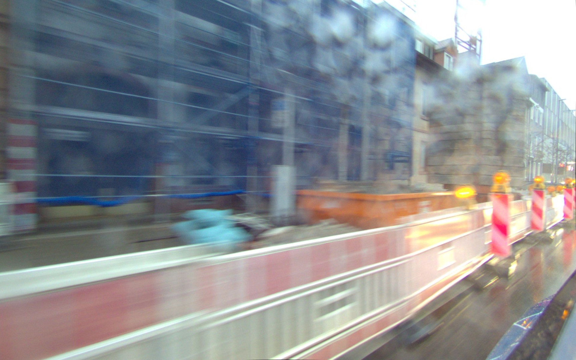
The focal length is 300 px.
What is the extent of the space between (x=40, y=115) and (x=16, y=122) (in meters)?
0.45

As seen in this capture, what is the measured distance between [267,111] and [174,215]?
407cm

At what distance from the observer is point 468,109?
1029 centimetres

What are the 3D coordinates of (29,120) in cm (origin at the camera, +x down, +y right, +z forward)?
(-119, -564, 660)

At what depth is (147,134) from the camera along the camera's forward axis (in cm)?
827

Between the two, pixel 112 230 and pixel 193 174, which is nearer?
pixel 112 230

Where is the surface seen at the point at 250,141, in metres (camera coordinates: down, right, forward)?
(-1.22, -1.21, 10.77)

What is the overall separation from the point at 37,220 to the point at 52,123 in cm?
245

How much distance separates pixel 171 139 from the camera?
890cm

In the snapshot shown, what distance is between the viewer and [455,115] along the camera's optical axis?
10512 millimetres

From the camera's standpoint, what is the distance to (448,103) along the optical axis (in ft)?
34.9

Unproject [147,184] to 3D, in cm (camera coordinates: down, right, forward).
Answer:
(23, -382, 830)

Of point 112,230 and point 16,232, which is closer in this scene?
point 16,232

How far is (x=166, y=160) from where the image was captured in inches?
349

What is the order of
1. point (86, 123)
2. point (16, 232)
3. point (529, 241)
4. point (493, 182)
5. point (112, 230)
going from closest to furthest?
point (16, 232) → point (112, 230) → point (86, 123) → point (529, 241) → point (493, 182)

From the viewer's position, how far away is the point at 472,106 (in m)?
10.2

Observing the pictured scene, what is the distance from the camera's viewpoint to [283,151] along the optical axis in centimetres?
1176

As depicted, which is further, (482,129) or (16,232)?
(482,129)

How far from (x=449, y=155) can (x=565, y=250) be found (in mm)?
5110

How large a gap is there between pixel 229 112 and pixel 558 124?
6945 cm

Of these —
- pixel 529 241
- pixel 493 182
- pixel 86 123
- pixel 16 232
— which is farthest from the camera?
pixel 493 182

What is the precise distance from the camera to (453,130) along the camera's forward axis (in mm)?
10583

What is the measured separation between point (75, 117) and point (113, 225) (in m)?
2.45
